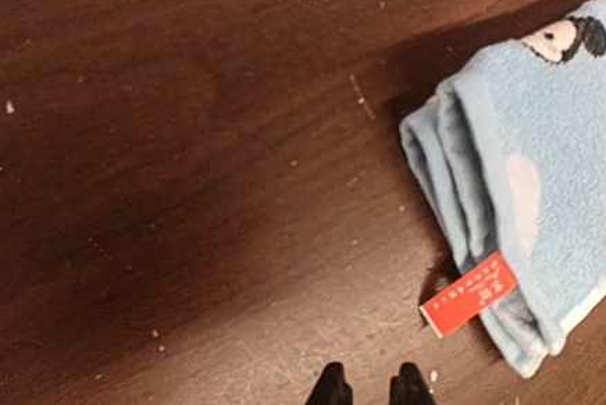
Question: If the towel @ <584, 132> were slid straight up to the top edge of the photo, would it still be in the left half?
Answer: No.

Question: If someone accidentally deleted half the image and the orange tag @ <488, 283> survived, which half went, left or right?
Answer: Left.

